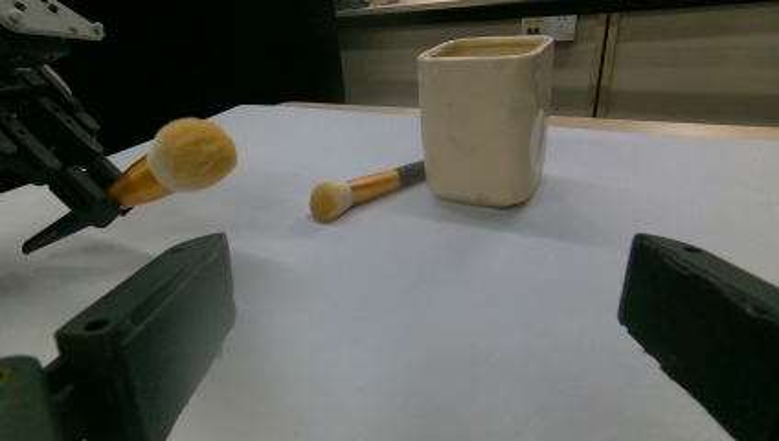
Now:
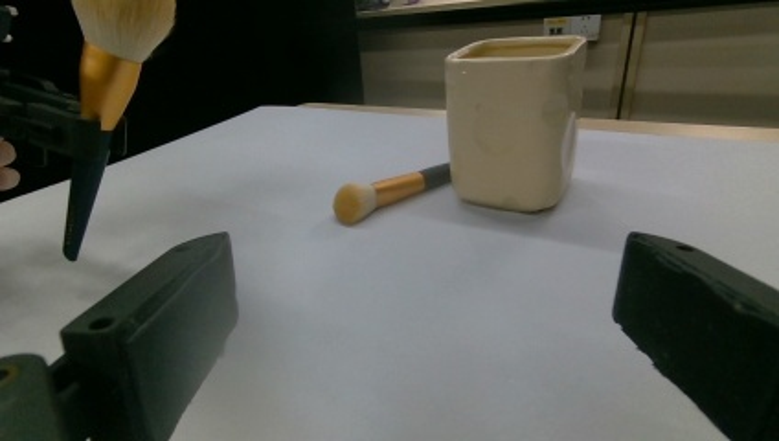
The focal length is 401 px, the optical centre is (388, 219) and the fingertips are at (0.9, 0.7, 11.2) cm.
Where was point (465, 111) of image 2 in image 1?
[437, 109]
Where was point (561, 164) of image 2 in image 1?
[530, 160]
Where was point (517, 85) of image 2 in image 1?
[485, 83]
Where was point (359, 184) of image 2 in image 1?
[335, 182]
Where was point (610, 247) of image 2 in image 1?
[583, 241]
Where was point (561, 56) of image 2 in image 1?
[527, 55]
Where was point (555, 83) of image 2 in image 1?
[523, 82]
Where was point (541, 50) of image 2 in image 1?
[509, 49]
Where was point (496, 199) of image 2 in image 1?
[470, 195]
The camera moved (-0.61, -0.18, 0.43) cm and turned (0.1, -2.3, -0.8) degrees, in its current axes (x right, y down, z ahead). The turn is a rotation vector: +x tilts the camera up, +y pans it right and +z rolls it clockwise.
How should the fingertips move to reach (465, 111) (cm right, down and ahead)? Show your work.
In image 1: (437, 109)
Lens distortion: small
With the camera's turn undone = (437, 109) rotated by (-0.1, 2.3, 0.8) degrees = (455, 110)
Disparity in x = 455 - 465 = -10 px
Pixels from centre = 455 - 388 = 67 px
Depth = (focal length * move right - pixels from centre * move ahead) / disparity = (401 * (-0.61) - 67 * 0.43) / (-10) = (-244.61 - 28.81) / (-10) = -273.42 / (-10) = 27.3 cm
Right of the camera = (x - centre x) * depth / focal length = (465 - 388) * 27.3 / 401 = 5.2 cm
Down from the camera = (y - centre y) * depth / focal length = (111 - 219) * 27.3 / 401 = -7.4 cm
Offset = (right, down, depth) - fingertips = (5.2, -7.4, 27.3) - (0.9, 0.7, 11.2) = (4.3, -8.1, 16.1) cm
If I closed now, would that point be between the fingertips? no
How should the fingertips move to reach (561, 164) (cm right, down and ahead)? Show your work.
In image 1: (530, 160)
Lens distortion: small
With the camera's turn undone = (530, 160) rotated by (-0.1, 2.3, 0.8) degrees = (549, 162)
Disparity in x = 549 - 561 = -12 px
Pixels from centre = 549 - 388 = 161 px
Depth = (focal length * move right - pixels from centre * move ahead) / disparity = (401 * (-0.61) - 161 * 0.43) / (-12) = (-244.61 - 69.23) / (-12) = -313.84 / (-12) = 26.2 cm
Right of the camera = (x - centre x) * depth / focal length = (561 - 388) * 26.2 / 401 = 11.3 cm
Down from the camera = (y - centre y) * depth / focal length = (164 - 219) * 26.2 / 401 = -3.6 cm
Offset = (right, down, depth) - fingertips = (11.3, -3.6, 26.2) - (0.9, 0.7, 11.2) = (10.4, -4.3, 15.0) cm
If I closed now, would that point be between the fingertips? no
